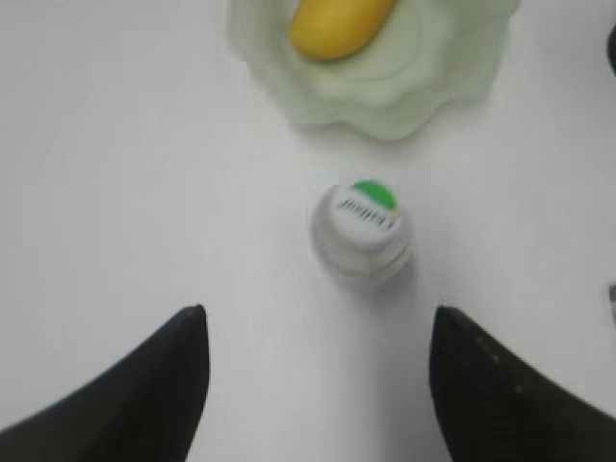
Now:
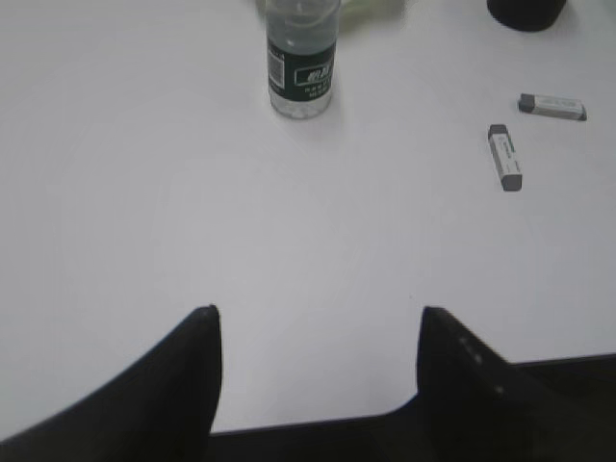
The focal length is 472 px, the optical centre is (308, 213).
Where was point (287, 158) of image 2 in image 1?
[343, 352]
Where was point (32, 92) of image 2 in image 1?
[34, 281]
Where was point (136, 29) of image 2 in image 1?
[132, 161]
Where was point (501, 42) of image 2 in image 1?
out of view
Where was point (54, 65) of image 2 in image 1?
[48, 235]
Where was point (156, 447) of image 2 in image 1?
on the gripper
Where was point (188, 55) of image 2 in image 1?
[203, 198]
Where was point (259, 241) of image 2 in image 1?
out of view
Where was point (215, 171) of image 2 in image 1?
[261, 380]
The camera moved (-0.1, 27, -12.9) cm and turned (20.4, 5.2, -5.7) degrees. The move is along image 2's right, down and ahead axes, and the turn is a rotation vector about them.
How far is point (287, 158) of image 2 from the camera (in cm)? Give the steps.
Same point in image 1: (343, 352)
Lens distortion: small
With the camera's turn undone = (343, 352) rotated by (-20.4, -5.2, 5.7) degrees = (276, 567)
Shift in y = 567 - 158 = 409 px
Pixels from centre = 567 - 213 = 354 px
Depth = (focal length * move down - pixels from centre * move ahead) / shift = (472 * 27 - 354 * (-12.9)) / 409 = (12744 - (-4566.6)) / 409 = 17310.6 / 409 = 42.3 cm
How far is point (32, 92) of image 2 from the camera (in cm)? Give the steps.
Same point in image 1: (34, 281)
Lens distortion: small
With the camera's turn undone = (34, 281) rotated by (-20.4, -5.2, 5.7) degrees = (-81, 444)
Shift in y = 444 - 92 = 352 px
Pixels from centre = 444 - 213 = 231 px
Depth = (focal length * move down - pixels from centre * move ahead) / shift = (472 * 27 - 231 * (-12.9)) / 352 = (12744 - (-2979.9)) / 352 = 15723.9 / 352 = 44.7 cm
